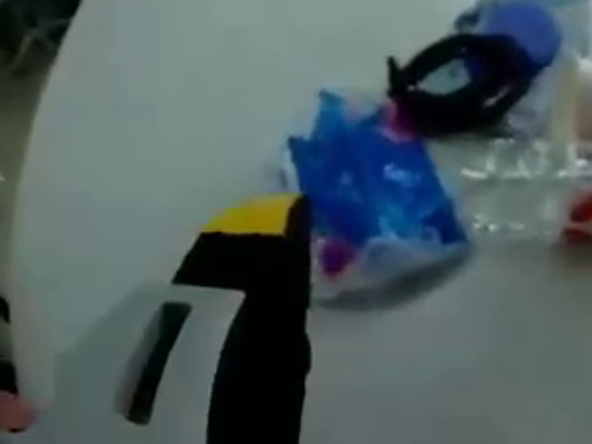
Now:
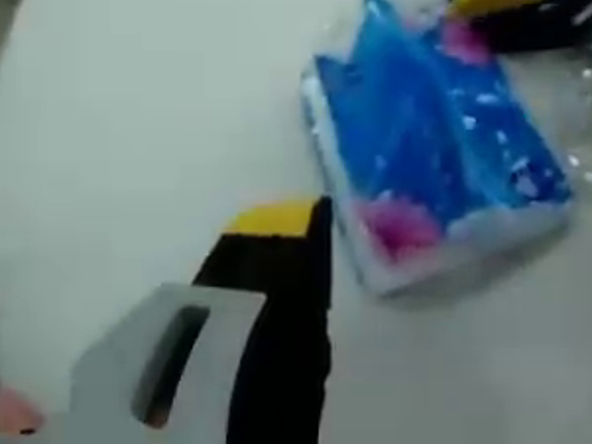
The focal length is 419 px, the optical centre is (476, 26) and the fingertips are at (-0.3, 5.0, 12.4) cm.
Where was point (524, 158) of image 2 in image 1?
[431, 211]
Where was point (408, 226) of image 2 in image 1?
[342, 257]
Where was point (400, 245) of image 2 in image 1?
[337, 269]
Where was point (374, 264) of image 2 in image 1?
[319, 280]
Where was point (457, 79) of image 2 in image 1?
[388, 154]
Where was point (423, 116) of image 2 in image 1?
[355, 179]
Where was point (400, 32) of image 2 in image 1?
[344, 120]
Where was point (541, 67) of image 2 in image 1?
[456, 144]
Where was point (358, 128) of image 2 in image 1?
[315, 188]
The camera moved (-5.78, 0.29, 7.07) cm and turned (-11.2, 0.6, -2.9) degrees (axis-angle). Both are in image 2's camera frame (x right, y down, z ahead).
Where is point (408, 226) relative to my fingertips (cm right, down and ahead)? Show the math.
Match in image 1: (342, 257)
Lens distortion: too large to triangulate
Depth ≈ 15.7 cm
Right of the camera ≈ -2.8 cm
Down from the camera ≈ 8.3 cm
Offset = (right, down, depth) − fingertips = (-2.8, 8.3, 15.7) − (-0.3, 5.0, 12.4) = (-2.5, 3.3, 3.3) cm
Between the fingers? no
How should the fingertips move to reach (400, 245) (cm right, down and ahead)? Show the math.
Match in image 1: (337, 269)
Lens distortion: too large to triangulate
Depth ≈ 15.4 cm
Right of the camera ≈ -3.2 cm
Down from the camera ≈ 9.1 cm
Offset = (right, down, depth) − fingertips = (-3.2, 9.1, 15.4) − (-0.3, 5.0, 12.4) = (-2.9, 4.1, 3.0) cm
Between the fingers? no
